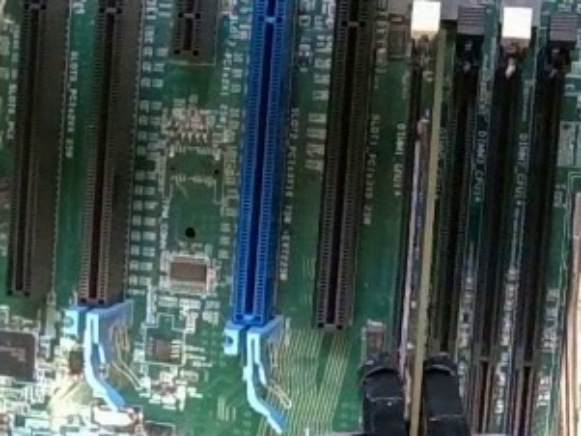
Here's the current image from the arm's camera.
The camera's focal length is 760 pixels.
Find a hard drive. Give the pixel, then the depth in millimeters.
I can't see the hard drive here.
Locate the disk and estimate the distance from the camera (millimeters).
I don't see the disk anywhere in the frame.
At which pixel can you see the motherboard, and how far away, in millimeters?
193,186, 201mm
